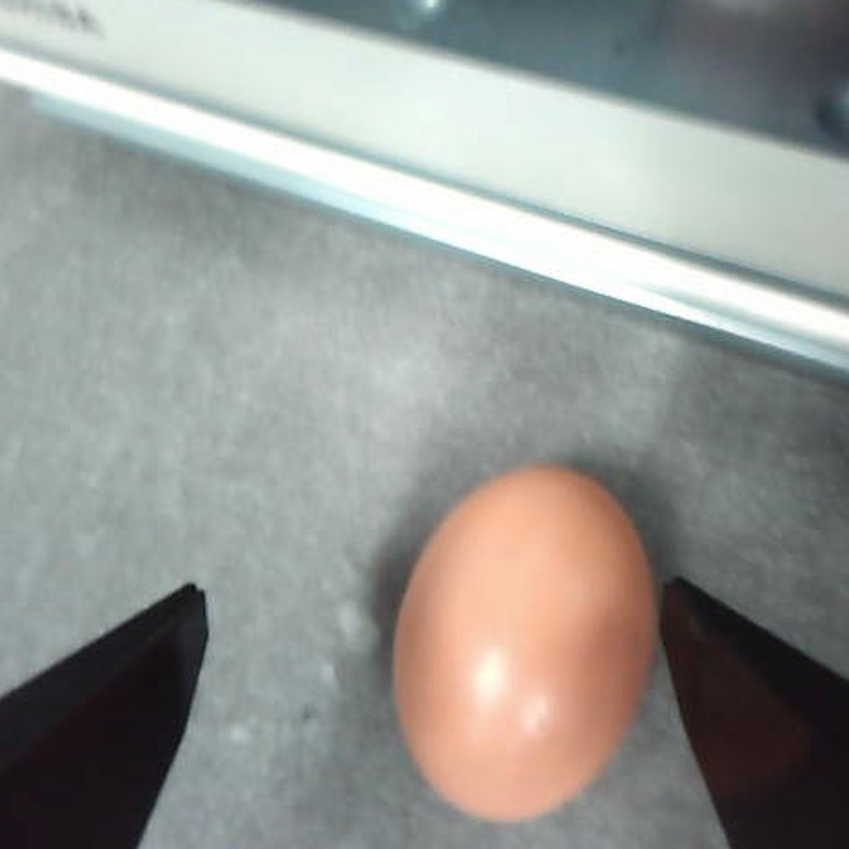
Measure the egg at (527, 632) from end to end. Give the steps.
True size: about 6.0 cm
Edges: (468, 811), (580, 474)
Size in pixels = sqrt((580 - 468)^2 + (811 - 474)^2) = 355 px
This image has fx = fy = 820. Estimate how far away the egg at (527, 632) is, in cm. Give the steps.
Distance = focal length * true size / size in pixels = 820 * 6.0 / 355 = 13.9 cm
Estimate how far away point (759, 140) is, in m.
0.119
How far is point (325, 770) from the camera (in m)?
0.161
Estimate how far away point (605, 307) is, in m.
0.188
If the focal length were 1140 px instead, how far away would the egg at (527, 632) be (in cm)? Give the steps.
Distance = focal length * true size / size in pixels = 1140 * 6.0 / 355 = 19.3 cm
